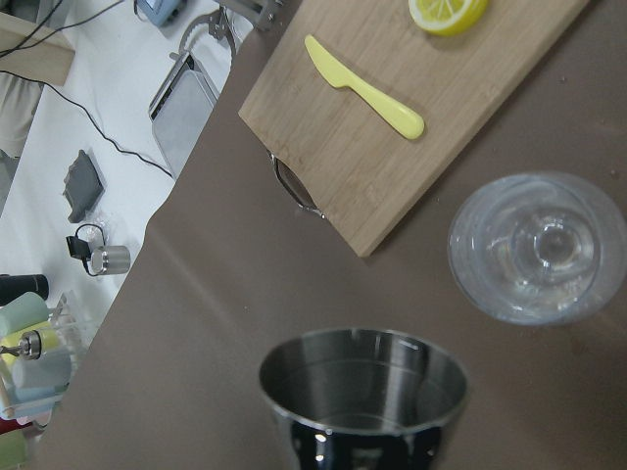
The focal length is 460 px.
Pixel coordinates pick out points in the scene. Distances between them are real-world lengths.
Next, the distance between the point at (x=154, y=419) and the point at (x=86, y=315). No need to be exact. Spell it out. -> Four hundred twenty-nine millimetres
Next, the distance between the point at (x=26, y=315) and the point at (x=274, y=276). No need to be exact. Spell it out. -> Six hundred sixty-seven millimetres
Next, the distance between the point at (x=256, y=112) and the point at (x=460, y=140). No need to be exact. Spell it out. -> Two hundred forty-seven millimetres
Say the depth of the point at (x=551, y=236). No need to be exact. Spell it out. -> Two hundred two millimetres
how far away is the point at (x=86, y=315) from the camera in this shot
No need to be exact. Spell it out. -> One thousand five millimetres
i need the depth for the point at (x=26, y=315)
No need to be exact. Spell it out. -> Nine hundred eighteen millimetres
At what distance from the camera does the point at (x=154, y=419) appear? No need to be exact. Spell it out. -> Six hundred eighty-one millimetres
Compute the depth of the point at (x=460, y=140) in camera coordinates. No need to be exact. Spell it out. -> Three hundred ninety millimetres
